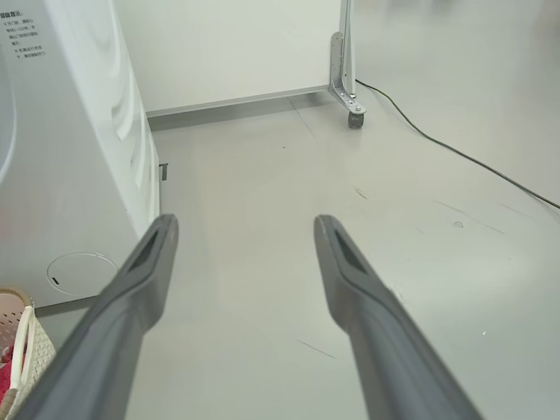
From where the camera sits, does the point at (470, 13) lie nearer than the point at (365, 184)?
Nope

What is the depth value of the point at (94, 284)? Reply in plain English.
52.5 cm from the camera.

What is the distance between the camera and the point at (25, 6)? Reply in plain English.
27.4 cm.

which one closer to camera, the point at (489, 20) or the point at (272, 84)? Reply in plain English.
It's the point at (272, 84).

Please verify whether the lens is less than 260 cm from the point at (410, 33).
Yep

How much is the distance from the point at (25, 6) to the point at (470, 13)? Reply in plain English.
About 227.4 cm.

